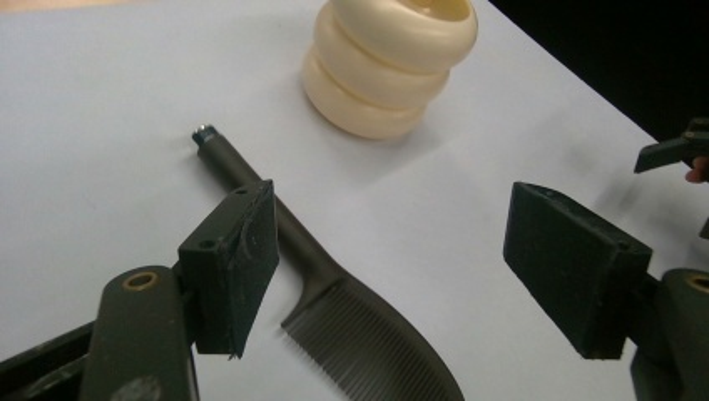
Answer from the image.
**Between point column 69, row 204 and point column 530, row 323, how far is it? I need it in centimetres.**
approximately 27.6cm

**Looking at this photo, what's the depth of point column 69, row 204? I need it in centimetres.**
approximately 17.6cm

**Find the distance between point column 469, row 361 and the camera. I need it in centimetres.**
approximately 20.7cm

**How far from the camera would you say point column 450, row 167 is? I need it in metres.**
approximately 0.296m

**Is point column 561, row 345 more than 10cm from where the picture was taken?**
yes

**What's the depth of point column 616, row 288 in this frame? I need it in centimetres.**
approximately 7.1cm

